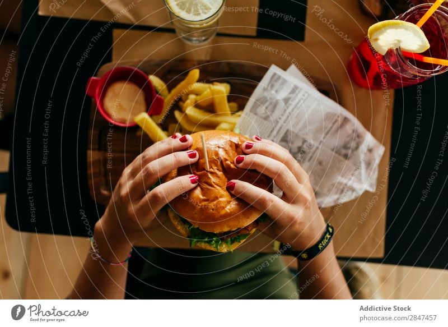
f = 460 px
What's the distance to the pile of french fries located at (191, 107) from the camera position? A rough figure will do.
53cm.
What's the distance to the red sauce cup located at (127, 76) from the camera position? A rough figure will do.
54cm.
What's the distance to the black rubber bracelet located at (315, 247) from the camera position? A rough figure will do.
54cm.
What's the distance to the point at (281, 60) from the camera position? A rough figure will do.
57cm.
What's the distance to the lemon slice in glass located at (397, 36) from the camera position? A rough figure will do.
48cm.
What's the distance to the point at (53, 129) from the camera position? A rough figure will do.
57cm.
